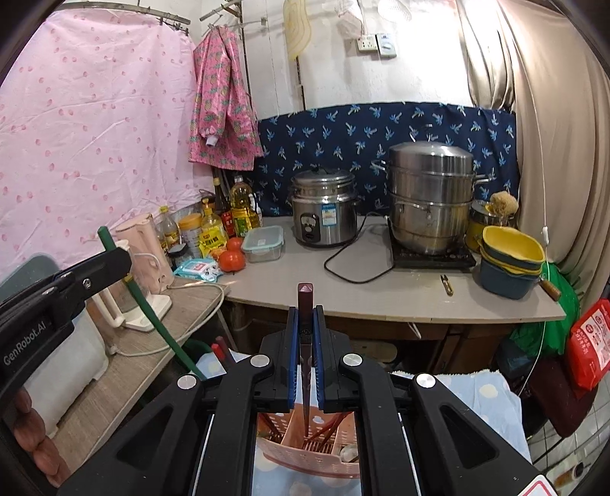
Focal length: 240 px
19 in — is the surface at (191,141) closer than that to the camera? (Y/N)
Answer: N
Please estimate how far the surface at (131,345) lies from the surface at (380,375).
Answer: 25.3 in
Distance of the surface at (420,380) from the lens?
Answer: 2.5 in
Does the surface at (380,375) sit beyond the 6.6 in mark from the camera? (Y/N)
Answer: N
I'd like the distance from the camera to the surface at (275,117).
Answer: 36.6 in
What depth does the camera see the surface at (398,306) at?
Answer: 21.9 in
